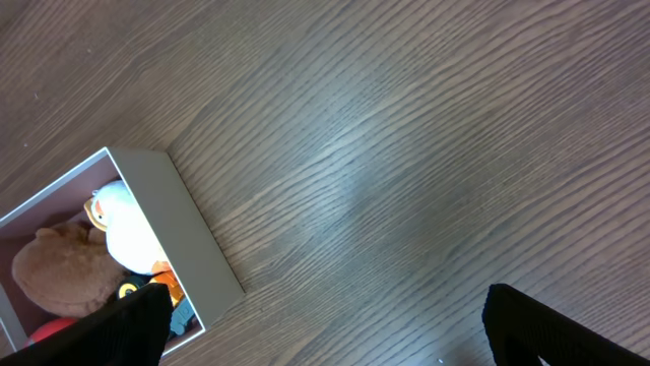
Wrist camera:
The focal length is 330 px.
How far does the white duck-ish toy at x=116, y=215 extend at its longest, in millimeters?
About 107 millimeters.
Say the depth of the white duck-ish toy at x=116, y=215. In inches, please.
About 12.8 inches.
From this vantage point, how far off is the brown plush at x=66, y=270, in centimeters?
About 32.5 centimeters.
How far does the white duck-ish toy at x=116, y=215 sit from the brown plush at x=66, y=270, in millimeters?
About 75 millimeters.
